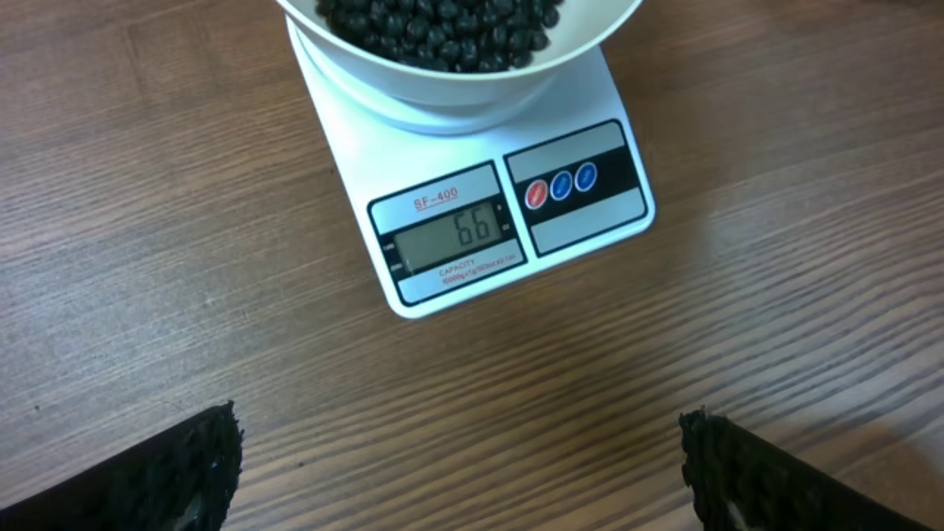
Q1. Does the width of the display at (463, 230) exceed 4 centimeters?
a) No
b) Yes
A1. a)

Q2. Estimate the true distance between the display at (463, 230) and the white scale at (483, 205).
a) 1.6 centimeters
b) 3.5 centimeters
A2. a)

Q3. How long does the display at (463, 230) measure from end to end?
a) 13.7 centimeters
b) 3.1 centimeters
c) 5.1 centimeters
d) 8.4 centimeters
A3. c)

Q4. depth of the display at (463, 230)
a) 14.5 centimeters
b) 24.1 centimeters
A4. b)

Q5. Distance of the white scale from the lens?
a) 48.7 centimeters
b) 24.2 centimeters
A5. b)

